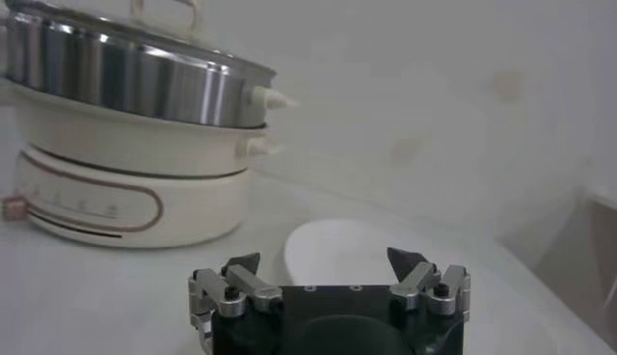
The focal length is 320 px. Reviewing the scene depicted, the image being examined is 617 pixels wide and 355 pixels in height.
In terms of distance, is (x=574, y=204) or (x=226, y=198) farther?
(x=574, y=204)

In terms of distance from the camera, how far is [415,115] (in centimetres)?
67.6

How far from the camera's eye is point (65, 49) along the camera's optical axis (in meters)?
0.27

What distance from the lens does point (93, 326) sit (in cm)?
24.6

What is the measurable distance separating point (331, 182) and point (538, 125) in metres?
0.45

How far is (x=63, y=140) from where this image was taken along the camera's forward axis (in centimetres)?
30.4

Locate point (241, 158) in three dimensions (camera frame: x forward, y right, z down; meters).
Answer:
(0.389, -0.085, -0.030)

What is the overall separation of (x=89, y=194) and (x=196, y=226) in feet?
0.36

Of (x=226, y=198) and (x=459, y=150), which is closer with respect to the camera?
(x=226, y=198)

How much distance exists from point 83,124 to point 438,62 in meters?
0.62

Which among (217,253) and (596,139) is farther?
(596,139)

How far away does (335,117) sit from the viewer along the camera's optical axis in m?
0.70

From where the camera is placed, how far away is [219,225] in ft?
1.31

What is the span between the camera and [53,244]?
1.076 feet

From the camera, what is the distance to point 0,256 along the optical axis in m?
0.30

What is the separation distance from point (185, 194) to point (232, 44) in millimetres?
482

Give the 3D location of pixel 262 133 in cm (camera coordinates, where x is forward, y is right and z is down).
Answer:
(40.6, -6.2, -6.3)
